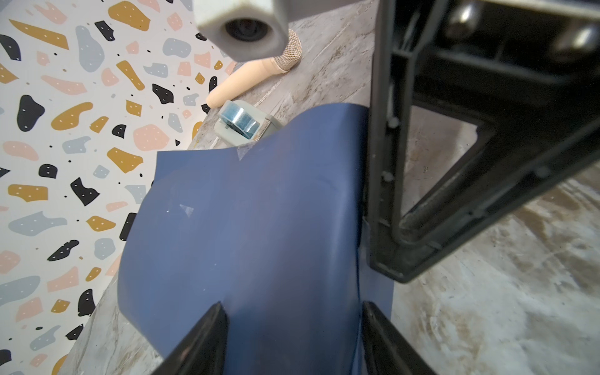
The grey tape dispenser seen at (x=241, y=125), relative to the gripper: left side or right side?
Left, judging by the image.

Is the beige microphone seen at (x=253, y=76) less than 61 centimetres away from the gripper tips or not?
Yes

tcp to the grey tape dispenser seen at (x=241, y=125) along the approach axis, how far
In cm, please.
It's 19.4 centimetres.

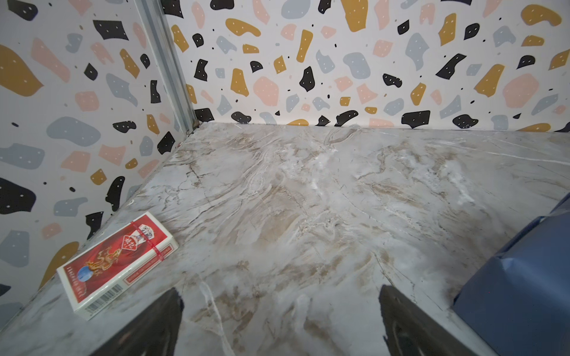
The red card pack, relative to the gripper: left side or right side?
Left, judging by the image.

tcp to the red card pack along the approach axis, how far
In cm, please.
It's 8.1 centimetres.

